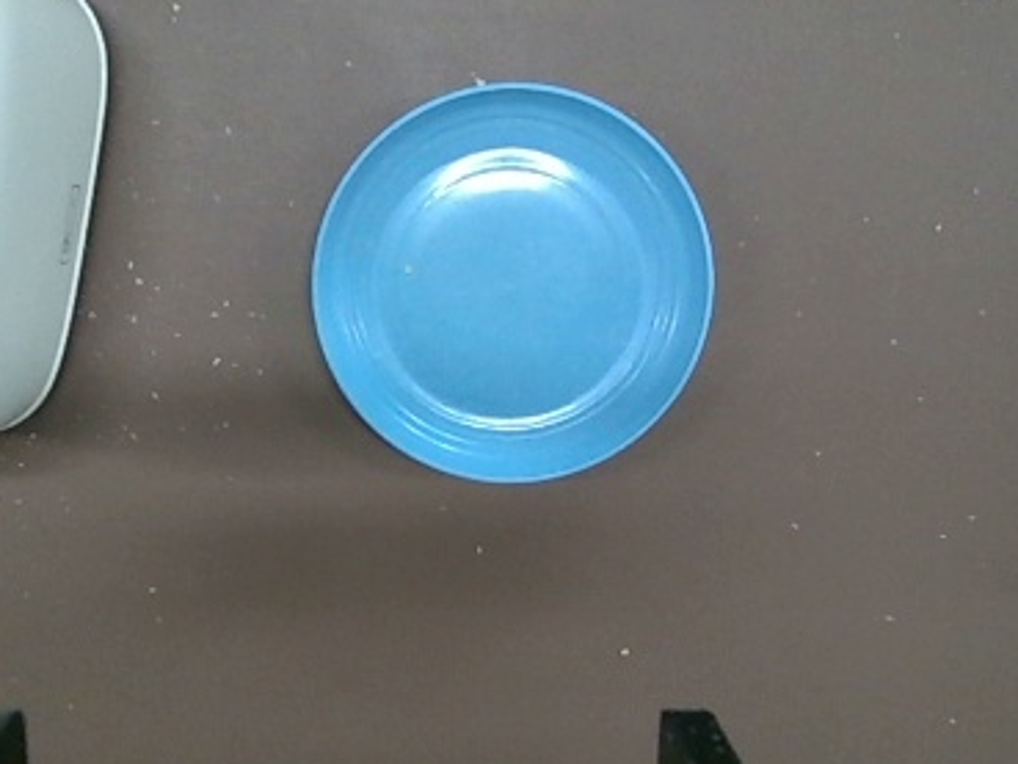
the blue plate near column 511, row 260 depth (from camera) (cm):
54.2
the blue plate near column 511, row 260 width (real) (cm):
19.6
